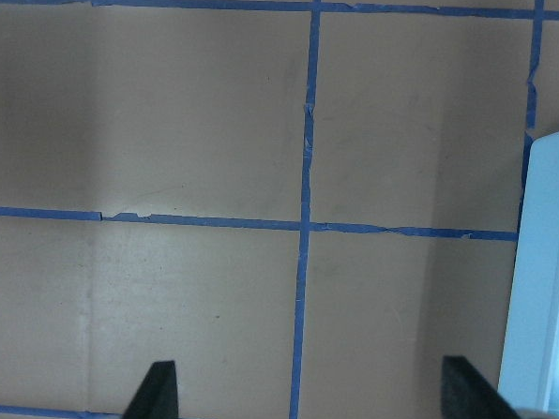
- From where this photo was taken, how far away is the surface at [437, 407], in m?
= 0.501
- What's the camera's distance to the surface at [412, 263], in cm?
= 48.9
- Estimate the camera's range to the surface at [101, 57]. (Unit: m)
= 0.482
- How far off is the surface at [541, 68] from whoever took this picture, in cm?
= 47.0
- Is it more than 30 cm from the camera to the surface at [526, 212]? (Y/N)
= Y.
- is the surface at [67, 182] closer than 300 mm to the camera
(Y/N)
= N.
